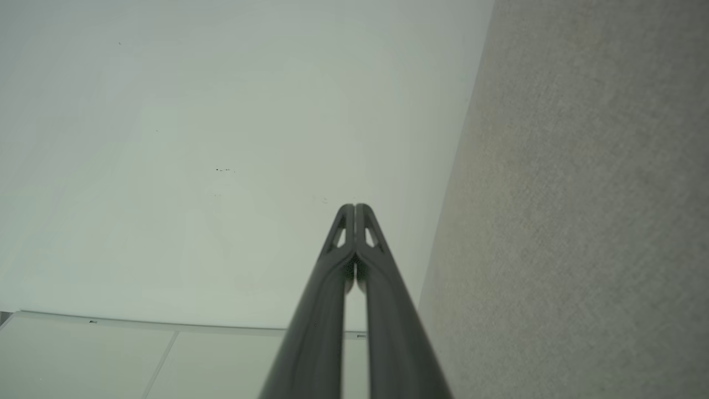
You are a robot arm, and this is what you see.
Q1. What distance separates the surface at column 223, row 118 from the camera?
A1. ~592 mm

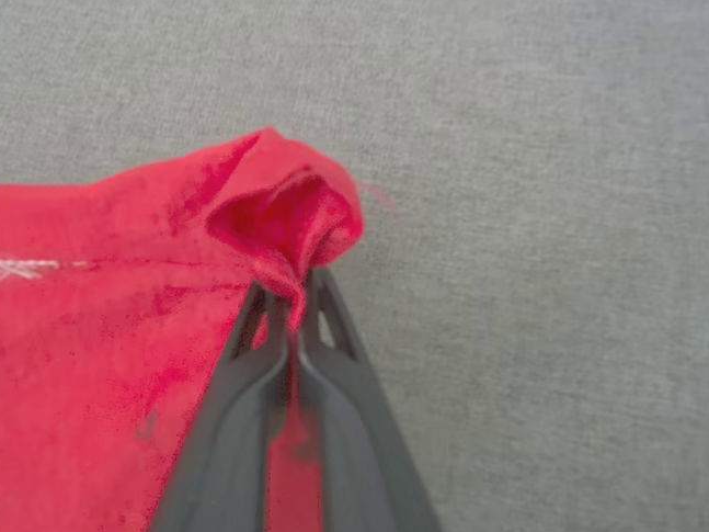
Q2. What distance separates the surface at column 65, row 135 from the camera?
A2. ~208 mm

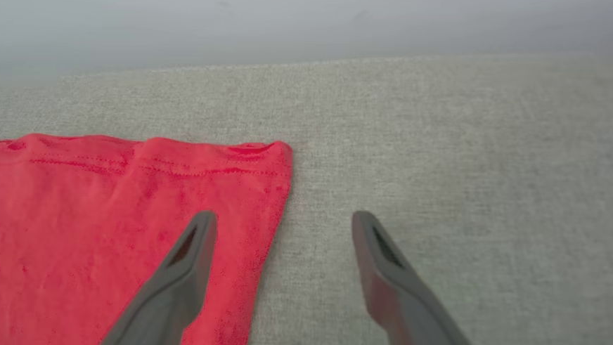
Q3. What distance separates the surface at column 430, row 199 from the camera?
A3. ~172 mm

